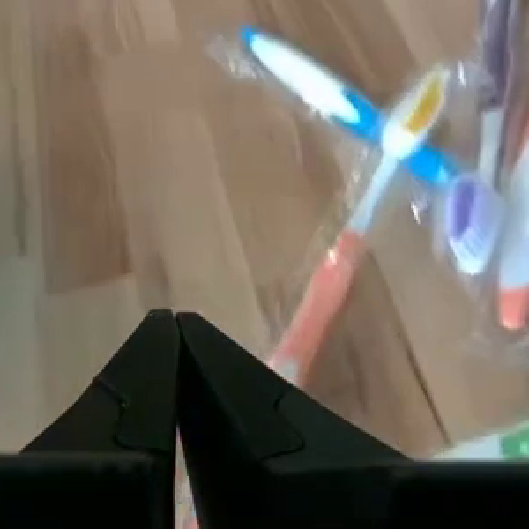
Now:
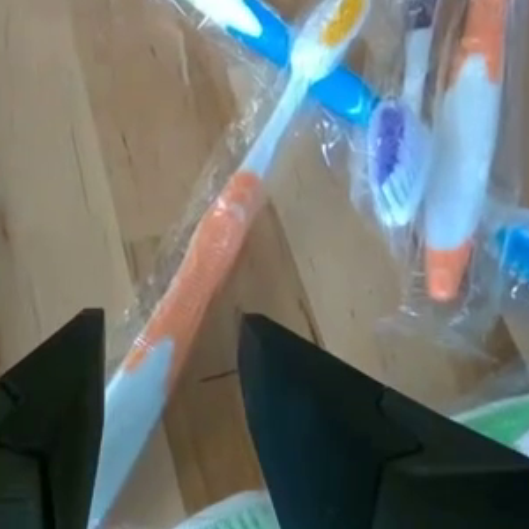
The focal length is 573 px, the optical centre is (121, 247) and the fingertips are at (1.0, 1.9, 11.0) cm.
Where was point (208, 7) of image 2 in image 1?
[315, 101]
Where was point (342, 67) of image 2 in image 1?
[426, 146]
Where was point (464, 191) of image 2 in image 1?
out of view
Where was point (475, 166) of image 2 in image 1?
out of view
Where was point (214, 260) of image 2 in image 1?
[327, 299]
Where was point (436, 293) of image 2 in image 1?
[504, 324]
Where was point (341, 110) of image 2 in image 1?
[427, 178]
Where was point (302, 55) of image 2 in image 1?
[391, 139]
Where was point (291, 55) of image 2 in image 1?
[382, 139]
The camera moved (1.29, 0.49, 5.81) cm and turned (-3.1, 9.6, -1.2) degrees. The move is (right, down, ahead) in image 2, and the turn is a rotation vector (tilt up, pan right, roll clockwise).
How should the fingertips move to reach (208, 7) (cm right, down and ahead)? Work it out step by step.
In image 1: (315, 101)
Lens distortion: small
Without the rotation = (315, 101) rotated by (3.1, -9.6, 1.2) degrees = (218, 77)
Shift in y = 77 - 7 = 70 px
Pixels from centre = 77 - 247 = -170 px
Depth = (focal length * move down - pixels from centre * move ahead) / shift = (573 * 0.49 - (-170) * 5.81) / 70 = (280.77 - (-987.7)) / 70 = 1268.47 / 70 = 18.1 cm
Right of the camera = (x - centre x) * depth / focal length = (208 - 121) * 18.1 / 573 = 2.7 cm
Down from the camera = (y - centre y) * depth / focal length = (7 - 247) * 18.1 / 573 = -7.6 cm
From the fingertips = (right, down, depth) - fingertips = (2.7, -7.6, 18.1) - (1.0, 1.9, 11.0) = (1.7, -9.5, 7.1) cm
Is that point where the fingertips would close? no
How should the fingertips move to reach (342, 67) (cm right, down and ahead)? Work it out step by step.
In image 1: (426, 146)
Lens distortion: small
Without the rotation = (426, 146) rotated by (3.1, -9.6, 1.2) degrees = (316, 127)
Shift in y = 127 - 67 = 60 px
Pixels from centre = 127 - 247 = -120 px
Depth = (focal length * move down - pixels from centre * move ahead) / shift = (573 * 0.49 - (-120) * 5.81) / 60 = (280.77 - (-697.2)) / 60 = 977.97 / 60 = 16.3 cm
Right of the camera = (x - centre x) * depth / focal length = (342 - 121) * 16.3 / 573 = 6.3 cm
Down from the camera = (y - centre y) * depth / focal length = (67 - 247) * 16.3 / 573 = -5.1 cm
From the fingertips = (right, down, depth) - fingertips = (6.3, -5.1, 16.3) - (1.0, 1.9, 11.0) = (5.3, -7.0, 5.3) cm
Is that point where the fingertips would close? no
